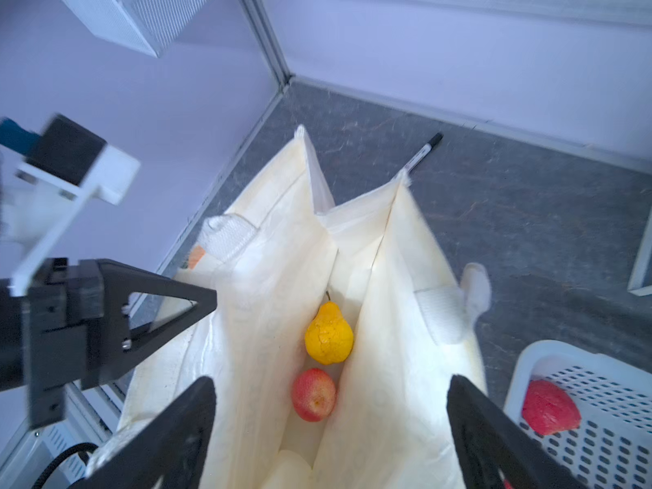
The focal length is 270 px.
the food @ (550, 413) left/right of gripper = Right
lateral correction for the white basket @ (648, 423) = Right
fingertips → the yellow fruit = 29.9 centimetres
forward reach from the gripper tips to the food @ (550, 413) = 12.1 centimetres
